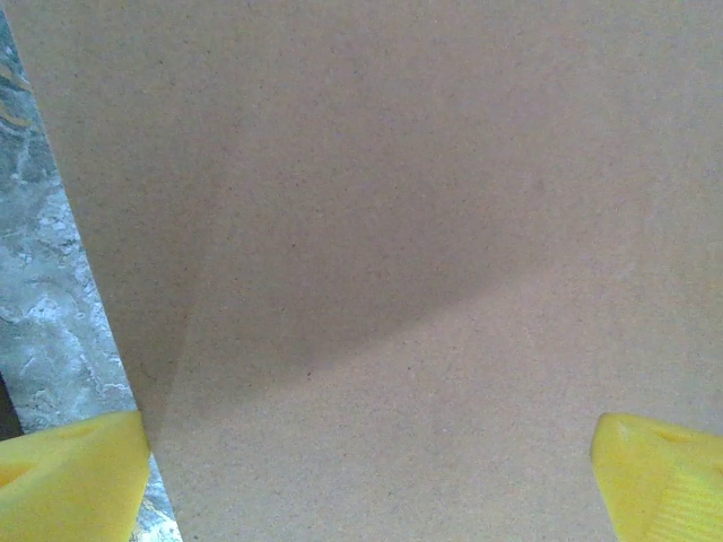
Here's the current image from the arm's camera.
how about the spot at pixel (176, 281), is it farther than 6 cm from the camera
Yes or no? yes
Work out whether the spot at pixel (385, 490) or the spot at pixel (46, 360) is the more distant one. The spot at pixel (46, 360) is further.
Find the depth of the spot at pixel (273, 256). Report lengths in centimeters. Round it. Around 9 cm.
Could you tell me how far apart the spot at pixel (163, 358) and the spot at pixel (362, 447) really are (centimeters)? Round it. Best guess: 5 cm.
